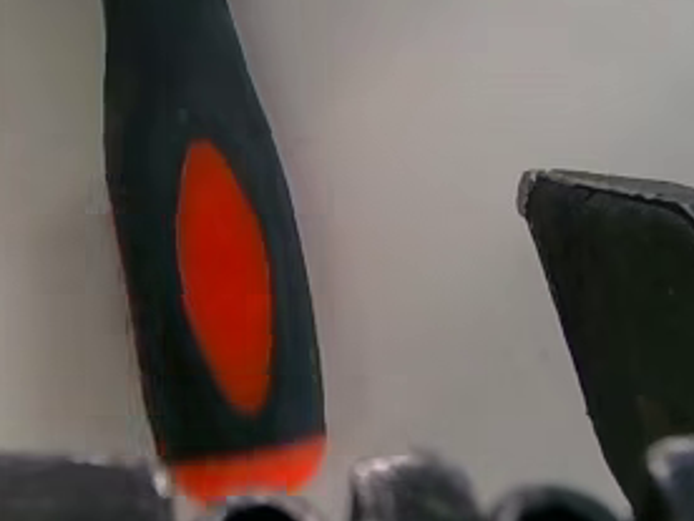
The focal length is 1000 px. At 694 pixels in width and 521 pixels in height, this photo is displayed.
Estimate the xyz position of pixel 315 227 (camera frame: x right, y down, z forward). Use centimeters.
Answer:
(-0.5, -0.5, 13.7)

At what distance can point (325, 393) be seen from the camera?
0.449ft

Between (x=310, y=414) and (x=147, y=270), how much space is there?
0.028m

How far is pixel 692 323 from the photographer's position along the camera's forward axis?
0.082 metres

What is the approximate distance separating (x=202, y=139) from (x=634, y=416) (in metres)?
0.063

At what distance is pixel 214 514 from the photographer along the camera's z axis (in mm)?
62

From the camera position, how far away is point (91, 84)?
139 mm

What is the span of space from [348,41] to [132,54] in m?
0.032

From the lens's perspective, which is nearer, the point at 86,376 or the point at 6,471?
the point at 6,471

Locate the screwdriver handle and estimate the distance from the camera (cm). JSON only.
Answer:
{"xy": [204, 225], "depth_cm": 12.8}

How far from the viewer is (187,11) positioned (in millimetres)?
129

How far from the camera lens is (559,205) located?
102 mm

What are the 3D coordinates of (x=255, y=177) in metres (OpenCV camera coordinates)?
(-0.012, -0.011, 0.131)

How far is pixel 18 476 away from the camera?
53 millimetres

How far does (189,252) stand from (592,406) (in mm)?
52

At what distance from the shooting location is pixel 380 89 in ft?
0.467

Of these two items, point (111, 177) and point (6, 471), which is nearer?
point (6, 471)
